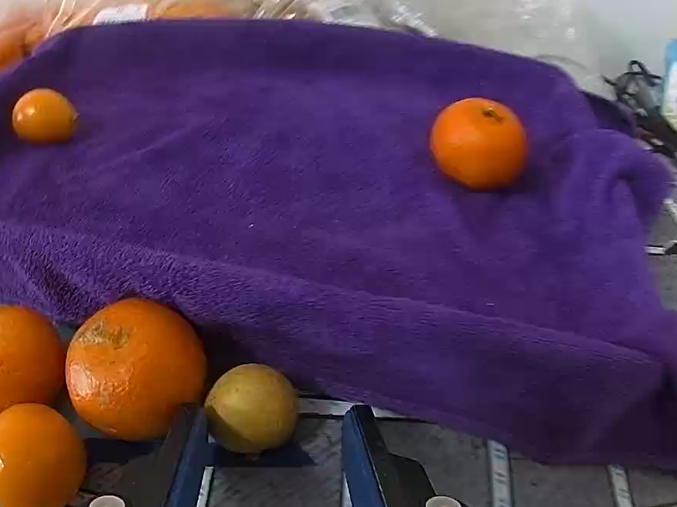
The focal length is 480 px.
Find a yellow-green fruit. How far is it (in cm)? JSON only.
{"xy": [252, 407], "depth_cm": 11.8}
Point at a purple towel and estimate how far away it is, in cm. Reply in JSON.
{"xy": [304, 235], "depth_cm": 17.6}
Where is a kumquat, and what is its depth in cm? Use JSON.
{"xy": [43, 116], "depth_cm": 21.6}
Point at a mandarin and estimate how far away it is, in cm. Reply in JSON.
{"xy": [478, 143], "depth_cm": 17.1}
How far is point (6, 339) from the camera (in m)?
0.124
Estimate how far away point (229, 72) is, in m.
0.268
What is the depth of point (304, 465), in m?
0.126
